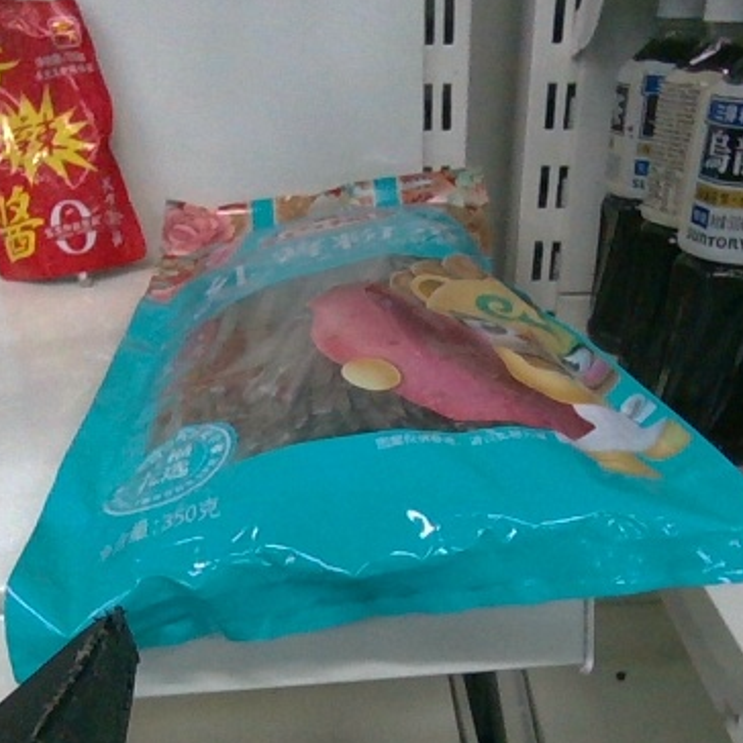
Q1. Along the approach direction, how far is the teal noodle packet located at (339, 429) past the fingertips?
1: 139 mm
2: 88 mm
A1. 1: 139 mm

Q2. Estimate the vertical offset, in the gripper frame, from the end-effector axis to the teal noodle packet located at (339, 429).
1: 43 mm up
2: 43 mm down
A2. 2: 43 mm down

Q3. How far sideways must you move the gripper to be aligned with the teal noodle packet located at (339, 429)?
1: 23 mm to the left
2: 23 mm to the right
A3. 1: 23 mm to the left

